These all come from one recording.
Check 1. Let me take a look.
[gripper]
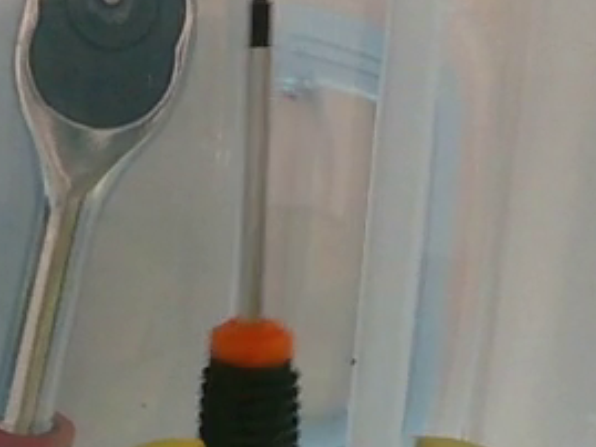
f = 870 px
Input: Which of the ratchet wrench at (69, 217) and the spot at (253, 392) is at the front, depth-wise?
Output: The spot at (253, 392)
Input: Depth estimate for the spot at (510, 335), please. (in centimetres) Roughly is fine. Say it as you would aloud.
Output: Twenty-five centimetres
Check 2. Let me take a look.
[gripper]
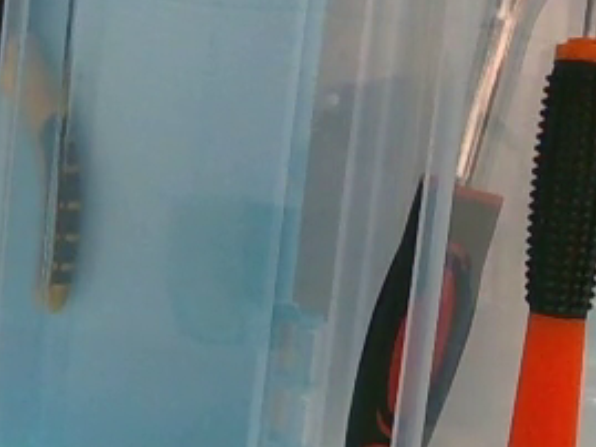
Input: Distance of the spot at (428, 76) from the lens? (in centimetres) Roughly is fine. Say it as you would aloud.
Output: Eighteen centimetres
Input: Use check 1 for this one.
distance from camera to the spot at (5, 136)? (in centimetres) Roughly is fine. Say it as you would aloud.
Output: Twenty-two centimetres
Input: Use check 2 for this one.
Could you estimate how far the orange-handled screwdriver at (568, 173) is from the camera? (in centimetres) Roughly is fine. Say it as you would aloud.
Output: Fifteen centimetres
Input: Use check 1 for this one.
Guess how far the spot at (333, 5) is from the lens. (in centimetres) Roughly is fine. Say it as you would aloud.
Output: Twenty-three centimetres
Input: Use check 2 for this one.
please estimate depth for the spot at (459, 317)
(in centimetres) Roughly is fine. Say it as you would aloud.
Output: Eighteen centimetres
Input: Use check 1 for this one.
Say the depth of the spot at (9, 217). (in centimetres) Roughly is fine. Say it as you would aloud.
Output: Twenty-two centimetres
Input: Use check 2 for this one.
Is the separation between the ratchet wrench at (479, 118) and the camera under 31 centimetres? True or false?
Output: True
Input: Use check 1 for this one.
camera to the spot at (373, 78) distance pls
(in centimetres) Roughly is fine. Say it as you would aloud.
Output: Twenty-three centimetres
